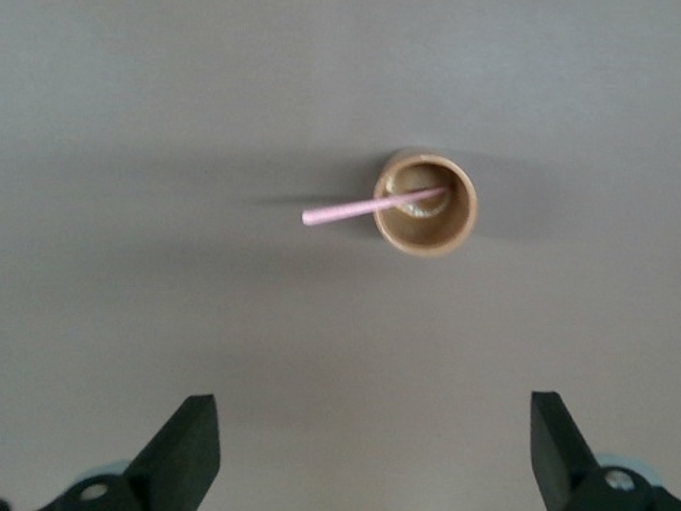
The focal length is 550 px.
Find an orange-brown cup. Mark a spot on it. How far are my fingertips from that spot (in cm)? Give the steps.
Where the fingertips would meet: pixel (374, 403), depth ≈ 16.4 cm
Orange-brown cup: pixel (433, 226), depth ≈ 51.0 cm
Ahead = object depth − fingertip depth = 51.0 − 16.4 = 34.6 cm
Right of the fingertips ≈ 3.2 cm
Down from the fingertips ≈ -3.9 cm
Distance = √(ahead² + right² + down²) = √(34.6² + 3.2² + (-3.9)²) = 35.0 cm
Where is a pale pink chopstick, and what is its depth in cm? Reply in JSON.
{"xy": [314, 216], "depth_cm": 42.4}
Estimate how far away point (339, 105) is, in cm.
53.8
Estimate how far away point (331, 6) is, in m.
0.52
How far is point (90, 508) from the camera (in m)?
0.10
